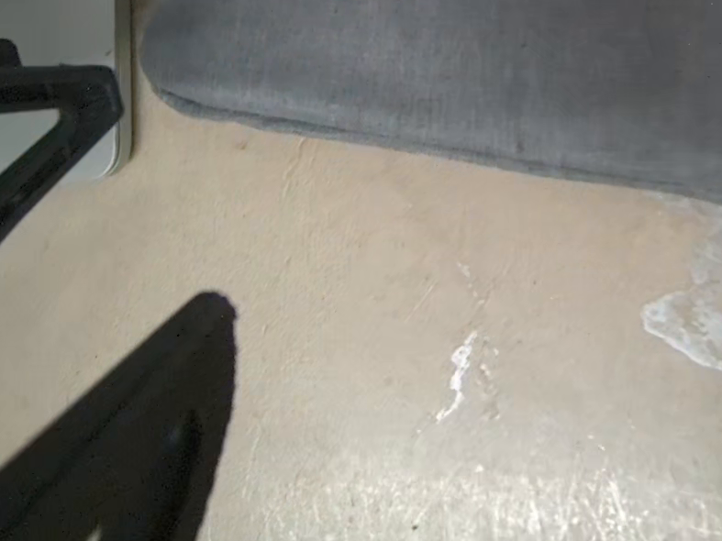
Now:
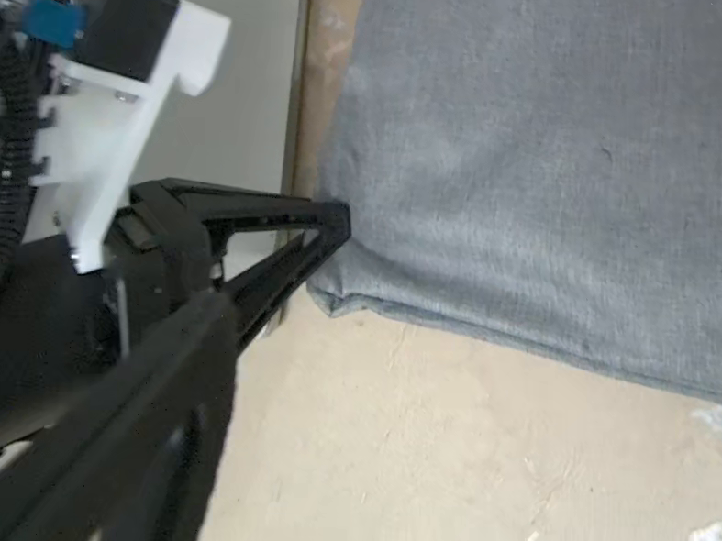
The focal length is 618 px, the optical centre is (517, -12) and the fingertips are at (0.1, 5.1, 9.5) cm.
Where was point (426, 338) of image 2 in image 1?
[329, 154]
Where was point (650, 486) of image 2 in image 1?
[598, 270]
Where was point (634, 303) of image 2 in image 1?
[583, 95]
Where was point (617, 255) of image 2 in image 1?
[566, 45]
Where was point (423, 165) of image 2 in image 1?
out of view
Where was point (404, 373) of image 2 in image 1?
[304, 194]
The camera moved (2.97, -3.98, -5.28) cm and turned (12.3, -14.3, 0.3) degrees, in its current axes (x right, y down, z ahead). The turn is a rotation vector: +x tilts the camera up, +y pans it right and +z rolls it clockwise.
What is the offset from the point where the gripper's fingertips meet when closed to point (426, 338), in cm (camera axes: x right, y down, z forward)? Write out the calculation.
Match in image 1: (329, 154)
Lens distortion: small
Without the rotation = (329, 154) rotated by (-12.3, 14.3, -0.3) degrees = (482, 297)
Disparity in x = 482 - 426 = 56 px
Pixels from centre = 482 - 517 = -35 px
Depth = (focal length · move right - pixels from centre · move ahead) / disparity = (618 · 2.97 - (-35) · (-5.28)) / 56 = (1835.46 - 184.8) / 56 = 1650.66 / 56 = 29.5 cm
Right of the camera ≈ -4.4 cm
Down from the camera ≈ 15.6 cm
From the fingertips = (right, down, depth) - fingertips = (-4.4, 15.6, 29.5) - (0.1, 5.1, 9.5) = (-4.5, 10.5, 20.0) cm
Is that point where the fingertips would close? no
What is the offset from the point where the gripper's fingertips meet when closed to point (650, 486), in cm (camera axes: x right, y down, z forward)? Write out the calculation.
Match in image 1: (598, 270)
Lens distortion: small
Without the rotation = (598, 270) rotated by (-12.3, 14.3, -0.3) degrees = (791, 481)
Disparity in x = 791 - 650 = 141 px
Pixels from centre = 791 - 517 = 274 px
Depth = (focal length · move right - pixels from centre · move ahead) / disparity = (618 · 2.97 - 274 · (-5.28)) / 141 = (1835.46 - (-1446.72)) / 141 = 3282.18 / 141 = 23.3 cm
Right of the camera ≈ 5.0 cm
Down from the camera ≈ 17.6 cm
From the fingertips = (right, down, depth) - fingertips = (5.0, 17.6, 23.3) - (0.1, 5.1, 9.5) = (4.9, 12.5, 13.8) cm
Is that point where the fingertips would close? no
